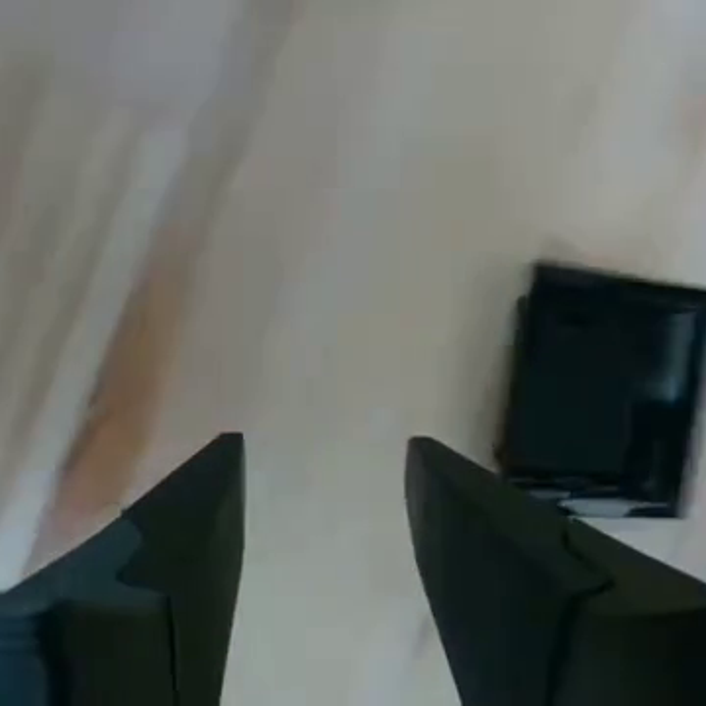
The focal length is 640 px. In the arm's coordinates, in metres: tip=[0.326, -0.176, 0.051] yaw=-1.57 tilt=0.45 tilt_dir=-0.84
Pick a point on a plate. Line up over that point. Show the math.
Plate: at (610, 393)
Going straight down, the gripper lands at: (260, 431)
Offset right in the image ~ 0.094 m
Offset up in the image ~ 0.007 m
Image right, in the arm's axes = (cos(yaw), sin(yaw)) = (cos(-1.57), sin(-1.57)) = (0.001, -1.000)
Image up, in the arm's axes = (-sin(yaw), cos(yaw)) = (1.000, 0.001)
Move = offset right * image right + offset up * image up = 0.094 * (0.001, -1.000) + 0.007 * (1.000, 0.001) = (0.007, -0.094) m
Target = tip + move = (0.326, -0.176) + (0.007, -0.094) = (0.333, -0.270) m
Distance to move = sqrt(0.007**2 + (-0.094)**2) = 0.094 m
Lined up already (within 0.02 m)? 0.094 >= 0.02, so no
